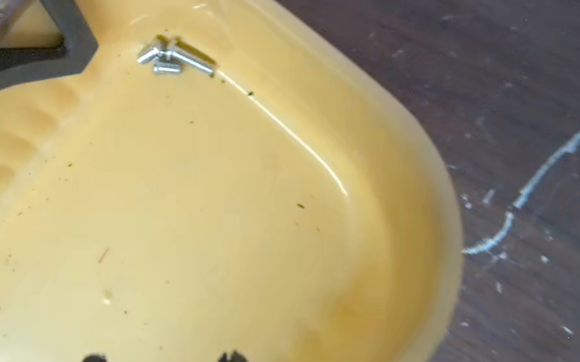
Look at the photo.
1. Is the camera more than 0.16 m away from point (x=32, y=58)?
no
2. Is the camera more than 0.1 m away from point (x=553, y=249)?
yes
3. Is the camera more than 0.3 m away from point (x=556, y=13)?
no
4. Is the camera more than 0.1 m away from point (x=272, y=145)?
yes
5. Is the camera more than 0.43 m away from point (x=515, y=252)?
no
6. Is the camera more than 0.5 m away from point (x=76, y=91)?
no
